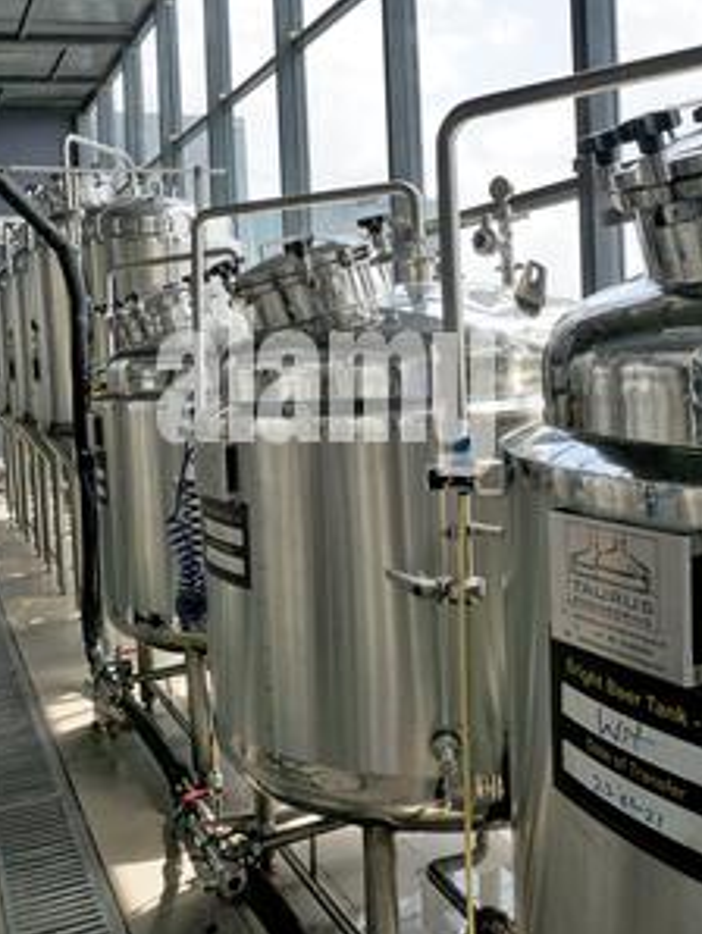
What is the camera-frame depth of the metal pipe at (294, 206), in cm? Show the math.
Edge pixels: (192, 270), (424, 213)
True size across the view: about 35.8 cm
Size in the image = sqrt((424 - 192)^2 + (270 - 213)^2) = 239 px
Focal length: about 1060 px
Distance = focal length * true size / size in the image = 1060 * 35.8 / 239 = 158.8 cm
